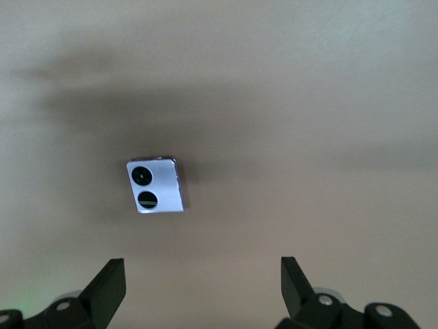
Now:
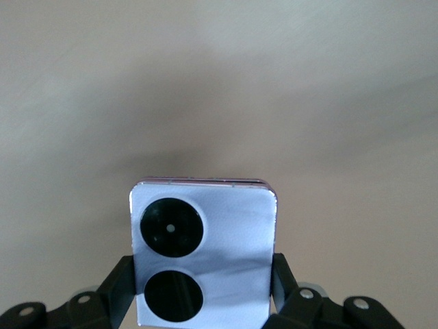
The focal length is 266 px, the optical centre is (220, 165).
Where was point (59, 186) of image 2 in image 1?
[220, 41]
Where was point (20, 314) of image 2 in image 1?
on the gripper
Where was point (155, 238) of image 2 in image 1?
moved
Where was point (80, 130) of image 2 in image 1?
out of view
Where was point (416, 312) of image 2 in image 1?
out of view
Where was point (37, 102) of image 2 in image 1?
out of view
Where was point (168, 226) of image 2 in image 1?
moved
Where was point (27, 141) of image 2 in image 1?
out of view
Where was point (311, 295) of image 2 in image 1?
on the gripper
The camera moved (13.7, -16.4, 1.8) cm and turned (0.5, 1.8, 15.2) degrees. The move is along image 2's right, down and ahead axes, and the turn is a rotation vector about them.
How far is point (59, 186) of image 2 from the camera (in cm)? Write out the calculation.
Same point in image 1: (220, 41)
Lens distortion: small
Corrected for the turn = (220, 41) rotated by (-0.5, -1.8, -15.2) degrees = (180, 49)
Disparity in y = 49 - 186 = -137 px
Pixels from centre = 49 - 165 = -116 px
Depth = (focal length * move down - pixels from centre * move ahead) / disparity = (266 * (-16.4) - (-116) * 1.8) / (-137) = (-4362.4 - (-208.8)) / (-137) = -4153.6 / (-137) = 30.3 cm
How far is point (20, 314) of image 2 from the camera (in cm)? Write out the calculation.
Same point in image 1: it moves with the camera, so can't triangulate
Estimated depth: about 9.6 cm
